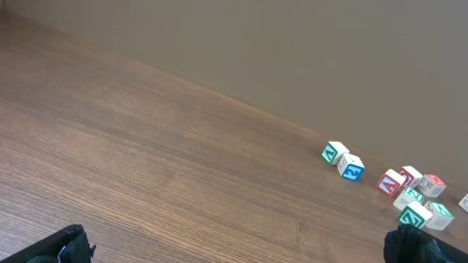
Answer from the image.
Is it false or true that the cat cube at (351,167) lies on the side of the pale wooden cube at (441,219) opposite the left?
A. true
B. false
B.
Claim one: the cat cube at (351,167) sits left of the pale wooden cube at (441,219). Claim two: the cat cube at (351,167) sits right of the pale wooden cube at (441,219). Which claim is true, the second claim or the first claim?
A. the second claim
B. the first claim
B.
